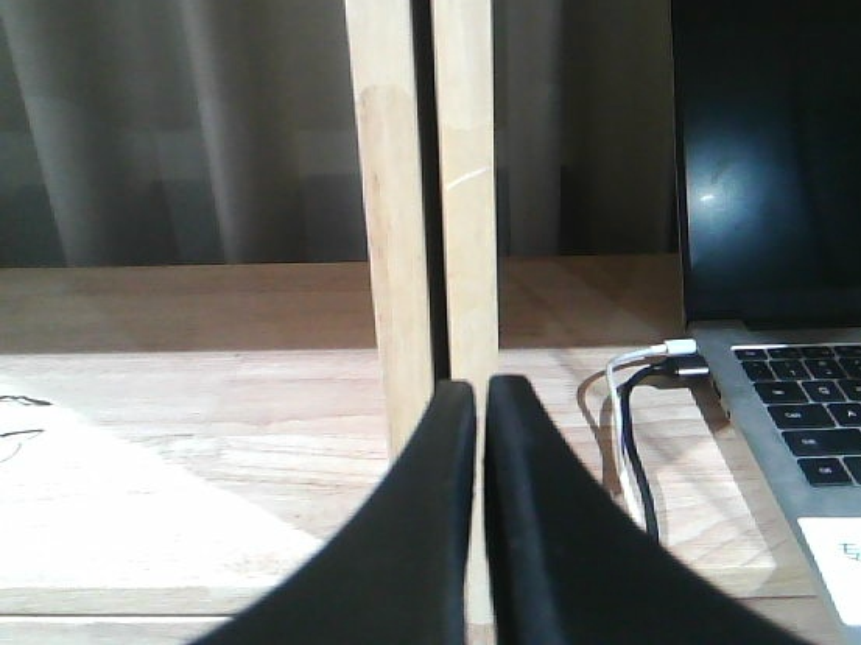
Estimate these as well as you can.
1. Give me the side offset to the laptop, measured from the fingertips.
8.7 inches right
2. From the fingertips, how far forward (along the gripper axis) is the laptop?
14.4 inches
